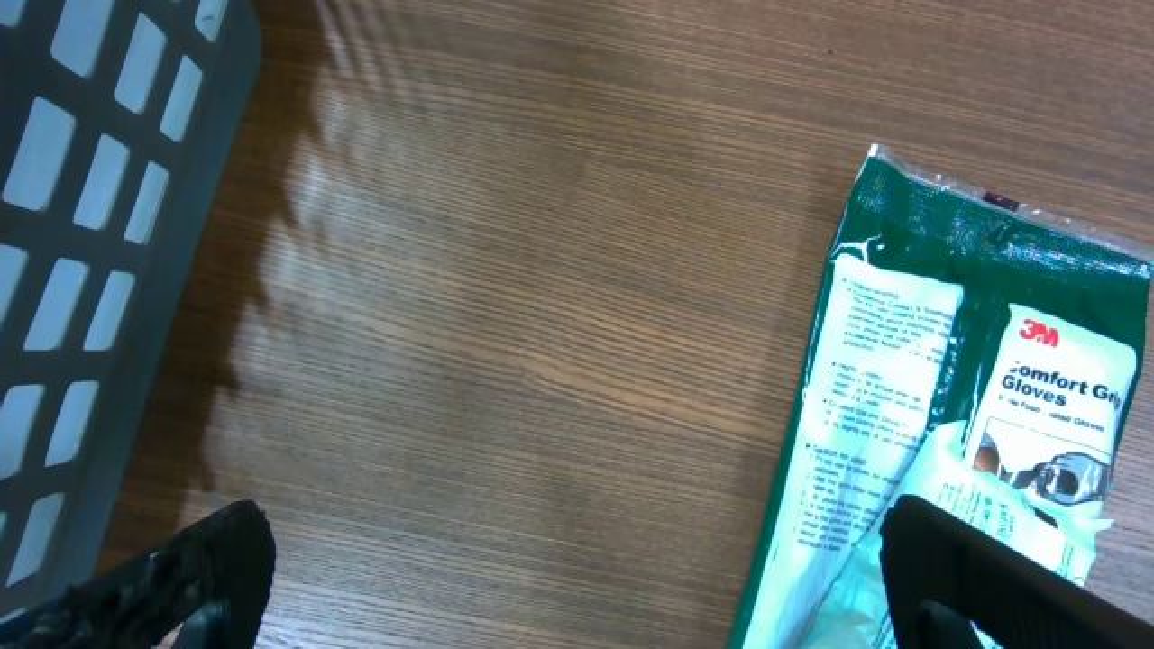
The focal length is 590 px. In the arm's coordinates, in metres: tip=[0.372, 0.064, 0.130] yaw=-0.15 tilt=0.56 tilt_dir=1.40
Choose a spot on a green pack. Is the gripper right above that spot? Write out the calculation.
Green pack: pixel (979, 314)
Spot straight below the gripper: (564, 446)
Error right in the picture ≈ 0.164 m
Error up in the picture ≈ 0.054 m
Picture right, in the arm's axes = (cos(yaw), sin(yaw)) = (cos(-0.15), sin(-0.15)) = (0.989, -0.149)
Picture up, in the arm's axes = (-sin(yaw), cos(yaw)) = (0.149, 0.989)
Move = error right × picture right + error up × picture up = 0.164 × (0.989, -0.149) + 0.054 × (0.149, 0.989) = (0.170, 0.029) m
New position = tip + move = (0.372, 0.064) + (0.170, 0.029) = (0.542, 0.093) m
Length of the move = √(0.170² + 0.029²) = 0.172 m
Lined up (within 0.02 m)? 0.172 ≥ 0.02, so no
